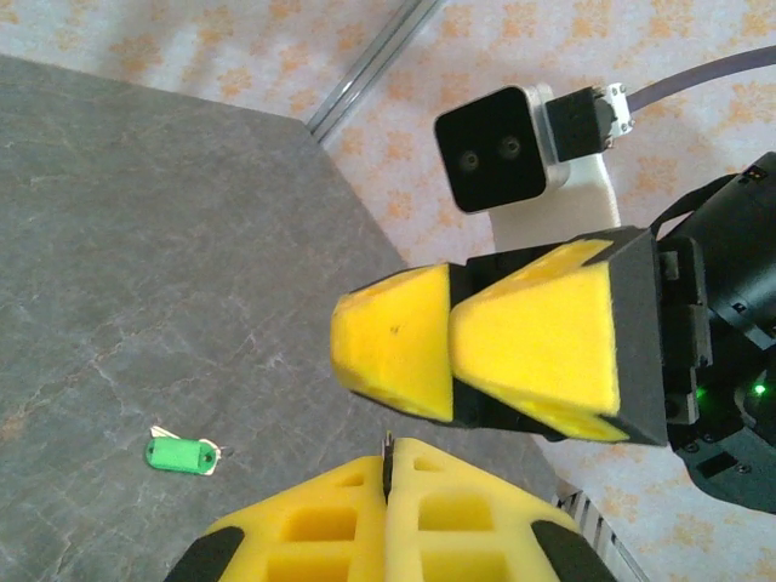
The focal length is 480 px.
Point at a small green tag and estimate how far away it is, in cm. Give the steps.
Position in the image: (167, 454)
Endpoints: (146, 451), (215, 459)
Span in pixels = √((215 − 146)² + (459 − 451)²) = 69 px
Actual span ≈ 4.8 cm
Depth = focal length × actual span ÷ span in pixels = 480 × 4.8 ÷ 69 = 33.4 cm
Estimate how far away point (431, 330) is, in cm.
16.6
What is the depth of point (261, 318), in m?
0.467
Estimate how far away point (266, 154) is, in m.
0.664
